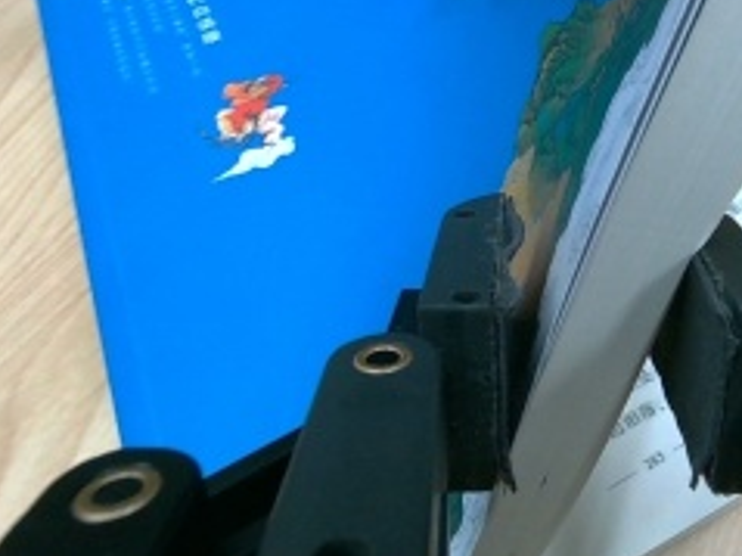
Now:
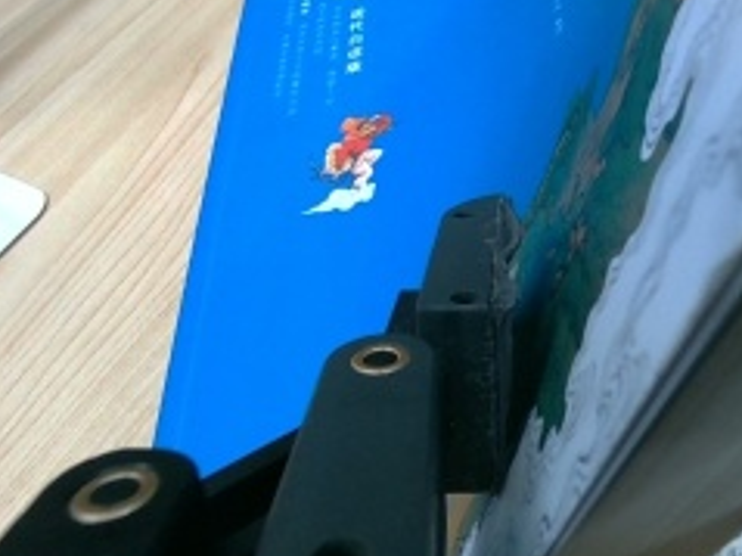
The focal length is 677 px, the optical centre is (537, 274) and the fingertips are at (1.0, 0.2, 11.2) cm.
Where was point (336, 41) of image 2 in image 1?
[178, 16]
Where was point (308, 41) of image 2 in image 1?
[142, 21]
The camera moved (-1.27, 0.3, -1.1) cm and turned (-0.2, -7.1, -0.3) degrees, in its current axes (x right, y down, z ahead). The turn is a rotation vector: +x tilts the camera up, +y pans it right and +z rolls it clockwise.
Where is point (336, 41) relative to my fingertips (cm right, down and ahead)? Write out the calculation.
Same point in image 1: (178, 16)
Lens distortion: small
Corrected for the turn = (178, 16) rotated by (0.2, 7.1, 0.3) degrees = (280, 26)
Parallax in x = 280 - 336 = -56 px
Pixels from centre = 280 - 537 = -257 px
Depth = (focal length * move right - pixels from centre * move ahead) / parallax = (677 * (-1.27) - (-257) * (-1.1)) / (-56) = (-859.79 - 282.7) / (-56) = -1142.49 / (-56) = 20.4 cm
Right of the camera = (x - centre x) * depth / focal length = (336 - 537) * 20.4 / 677 = -6.1 cm
Down from the camera = (y - centre y) * depth / focal length = (41 - 274) * 20.4 / 677 = -7.0 cm
Offset = (right, down, depth) - fingertips = (-6.1, -7.0, 20.4) - (1.0, 0.2, 11.2) = (-7.1, -7.2, 9.2) cm
Between the fingers? no
